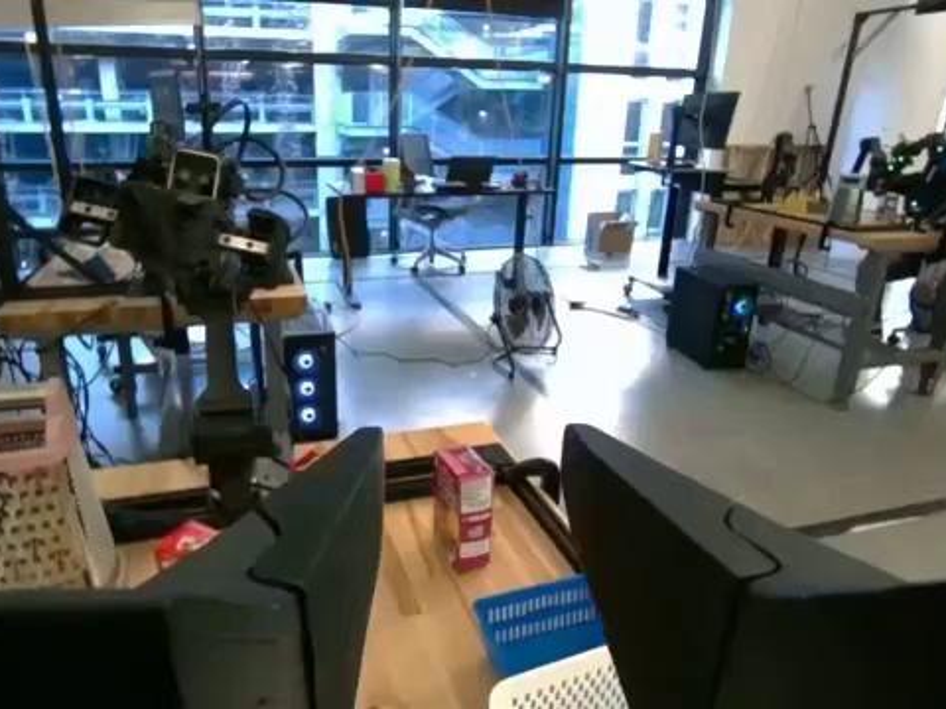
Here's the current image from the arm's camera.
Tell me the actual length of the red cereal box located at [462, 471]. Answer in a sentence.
The longest visible dimension of the red cereal box located at [462, 471] is 0.138 m.
